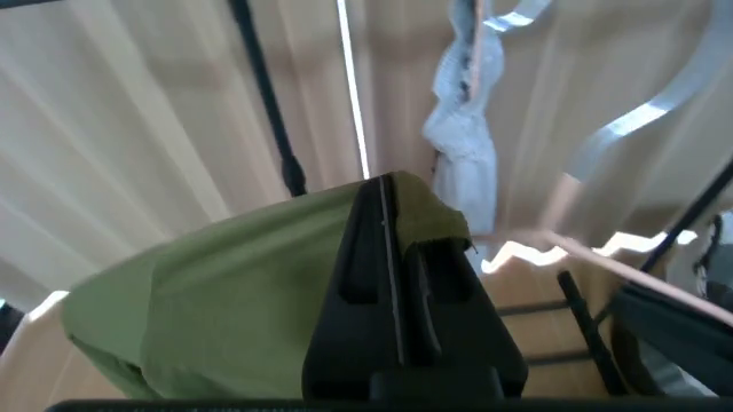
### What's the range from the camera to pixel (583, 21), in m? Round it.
0.69 m

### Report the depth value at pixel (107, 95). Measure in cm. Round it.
76 cm

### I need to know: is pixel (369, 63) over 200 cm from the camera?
no

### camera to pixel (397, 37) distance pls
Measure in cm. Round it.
69 cm

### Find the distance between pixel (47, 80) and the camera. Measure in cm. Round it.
73 cm

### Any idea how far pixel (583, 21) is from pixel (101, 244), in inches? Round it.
55 in

